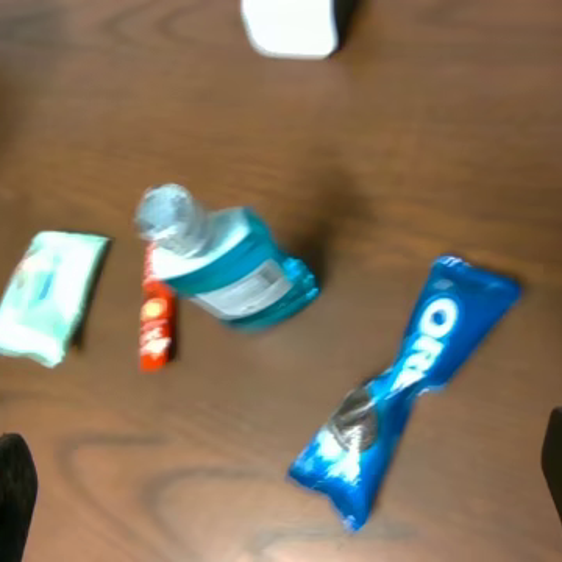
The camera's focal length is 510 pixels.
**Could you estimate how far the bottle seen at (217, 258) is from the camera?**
0.290 m.

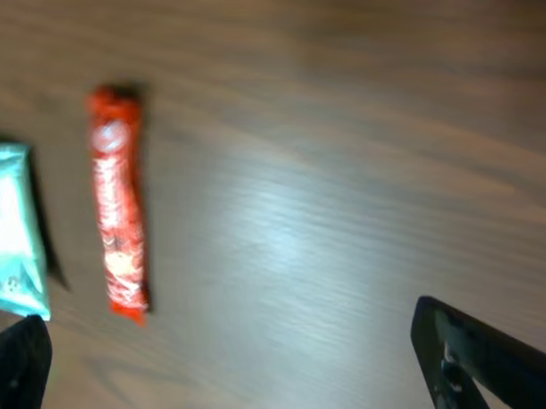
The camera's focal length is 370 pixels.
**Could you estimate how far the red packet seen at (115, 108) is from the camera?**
0.191 m.

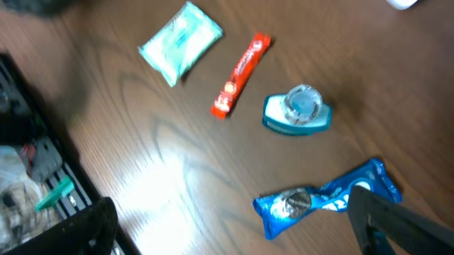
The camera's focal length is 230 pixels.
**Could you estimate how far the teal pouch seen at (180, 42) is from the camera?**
0.379 m.

